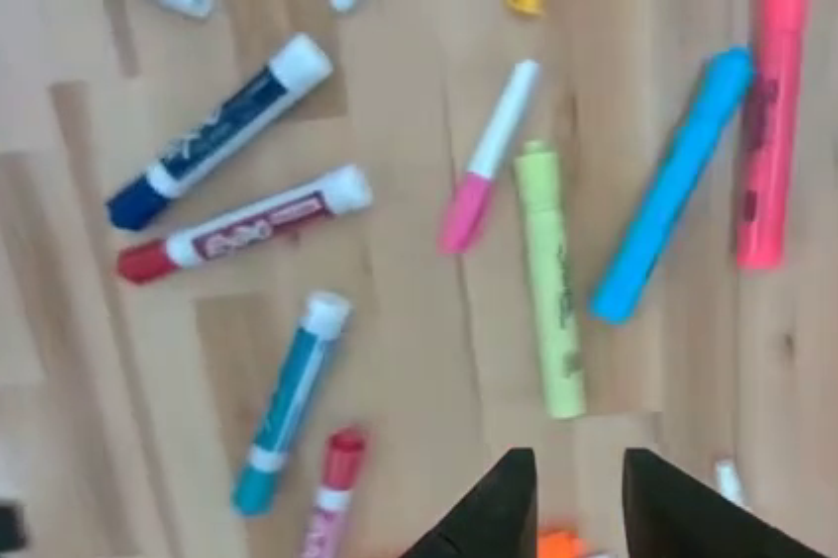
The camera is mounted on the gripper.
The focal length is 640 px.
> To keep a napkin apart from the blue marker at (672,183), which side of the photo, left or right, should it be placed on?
left
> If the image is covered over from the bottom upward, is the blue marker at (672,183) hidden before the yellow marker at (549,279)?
no
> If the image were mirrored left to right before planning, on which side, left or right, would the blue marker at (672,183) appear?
left
